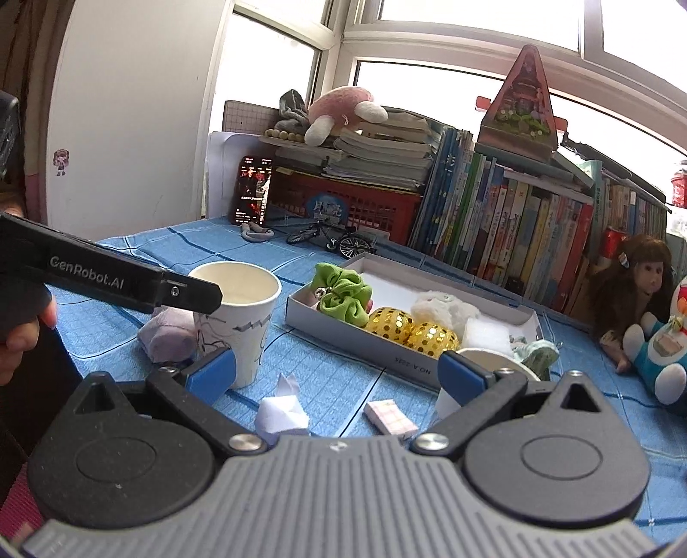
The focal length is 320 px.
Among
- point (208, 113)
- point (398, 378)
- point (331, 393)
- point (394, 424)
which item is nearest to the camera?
point (394, 424)

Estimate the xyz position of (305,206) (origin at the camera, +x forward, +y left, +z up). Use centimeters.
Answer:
(72.4, 8.0, 15.4)

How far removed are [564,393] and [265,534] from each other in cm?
7.8

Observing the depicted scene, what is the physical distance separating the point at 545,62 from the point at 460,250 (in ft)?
1.803

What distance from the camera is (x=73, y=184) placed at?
0.361 m

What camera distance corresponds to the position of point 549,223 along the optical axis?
0.543m

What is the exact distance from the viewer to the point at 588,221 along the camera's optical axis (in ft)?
1.582

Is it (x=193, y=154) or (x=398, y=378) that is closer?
(x=398, y=378)

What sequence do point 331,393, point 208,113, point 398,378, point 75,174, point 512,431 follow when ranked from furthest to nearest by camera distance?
point 208,113, point 75,174, point 398,378, point 331,393, point 512,431

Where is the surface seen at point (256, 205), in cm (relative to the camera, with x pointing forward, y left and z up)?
(68.9, 18.7, 15.2)

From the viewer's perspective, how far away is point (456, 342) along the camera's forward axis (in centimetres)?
31.4

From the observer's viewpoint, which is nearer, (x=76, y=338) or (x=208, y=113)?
(x=76, y=338)

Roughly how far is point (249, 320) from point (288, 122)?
24.41 inches

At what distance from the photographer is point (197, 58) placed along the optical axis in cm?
45.5

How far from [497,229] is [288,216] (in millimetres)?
459

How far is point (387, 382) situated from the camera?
0.289 metres

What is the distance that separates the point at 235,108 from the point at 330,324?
1.854 ft

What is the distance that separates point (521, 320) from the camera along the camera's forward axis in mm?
438

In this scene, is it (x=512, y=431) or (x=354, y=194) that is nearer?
(x=512, y=431)

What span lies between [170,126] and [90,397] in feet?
1.864

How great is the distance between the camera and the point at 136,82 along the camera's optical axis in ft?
1.254

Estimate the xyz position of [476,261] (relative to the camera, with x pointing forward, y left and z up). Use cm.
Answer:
(62.7, -28.6, 2.5)

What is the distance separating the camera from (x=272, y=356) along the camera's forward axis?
300 millimetres
